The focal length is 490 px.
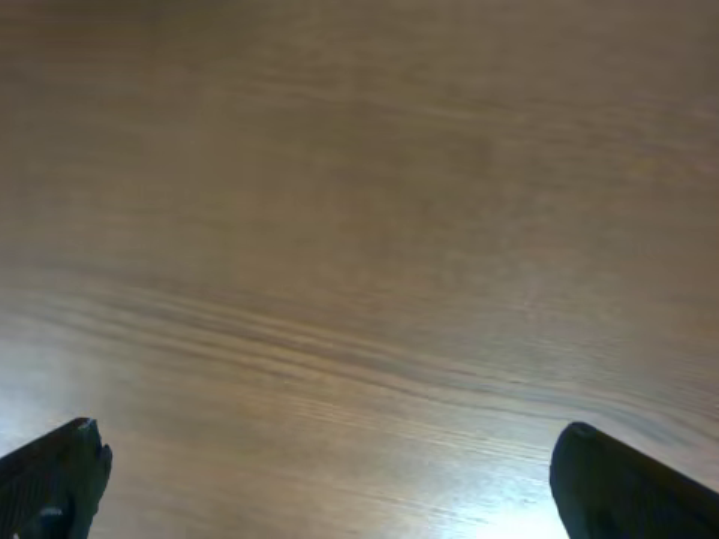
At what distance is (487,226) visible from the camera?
311 millimetres

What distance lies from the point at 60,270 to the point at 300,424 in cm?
19.2

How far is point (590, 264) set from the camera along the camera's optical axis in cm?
31.1

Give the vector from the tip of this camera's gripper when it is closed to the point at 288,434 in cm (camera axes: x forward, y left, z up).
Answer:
(22.2, 4.1, -7.4)

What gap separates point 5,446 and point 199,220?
8.28 inches

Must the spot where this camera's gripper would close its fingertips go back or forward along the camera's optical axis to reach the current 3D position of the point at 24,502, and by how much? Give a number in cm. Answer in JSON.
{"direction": "back", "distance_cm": 2.7}

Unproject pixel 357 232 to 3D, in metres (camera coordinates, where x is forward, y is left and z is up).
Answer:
(0.312, 0.002, 0.023)

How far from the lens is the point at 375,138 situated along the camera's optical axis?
1.019 feet

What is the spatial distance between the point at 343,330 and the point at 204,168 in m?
0.140

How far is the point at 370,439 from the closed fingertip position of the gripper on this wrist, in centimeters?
23.4

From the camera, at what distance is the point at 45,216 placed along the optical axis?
0.315m

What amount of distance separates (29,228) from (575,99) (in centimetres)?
36.7

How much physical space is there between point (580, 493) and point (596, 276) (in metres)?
0.250

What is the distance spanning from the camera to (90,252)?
315 mm

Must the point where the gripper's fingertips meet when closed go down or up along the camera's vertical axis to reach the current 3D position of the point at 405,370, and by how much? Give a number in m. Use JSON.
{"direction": "down", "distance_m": 0.030}

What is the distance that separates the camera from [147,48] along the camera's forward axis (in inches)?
12.25

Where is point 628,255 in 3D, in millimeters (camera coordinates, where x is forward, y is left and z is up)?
(310, -166, 9)

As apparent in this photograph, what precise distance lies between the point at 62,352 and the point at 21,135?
151mm

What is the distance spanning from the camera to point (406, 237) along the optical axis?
312 millimetres

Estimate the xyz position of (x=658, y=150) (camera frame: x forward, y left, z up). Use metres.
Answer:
(0.308, -0.183, 0.073)

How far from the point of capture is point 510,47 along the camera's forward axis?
0.308m

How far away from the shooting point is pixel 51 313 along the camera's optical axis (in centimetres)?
31.7
